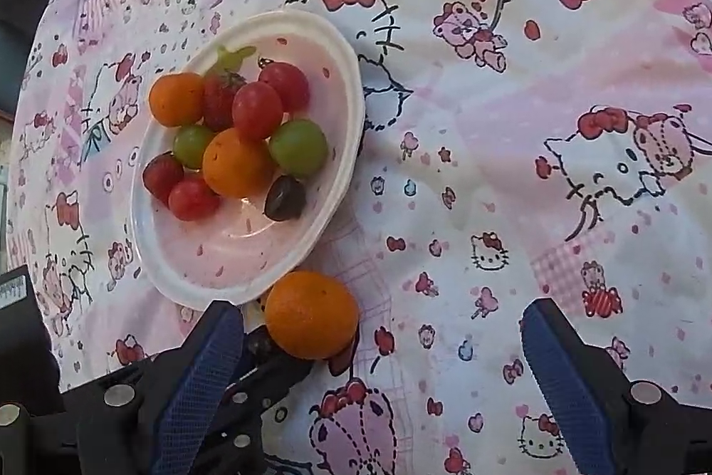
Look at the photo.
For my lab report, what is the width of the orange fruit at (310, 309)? Around 4.4 centimetres.
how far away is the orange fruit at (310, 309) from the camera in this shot Around 18.9 centimetres.
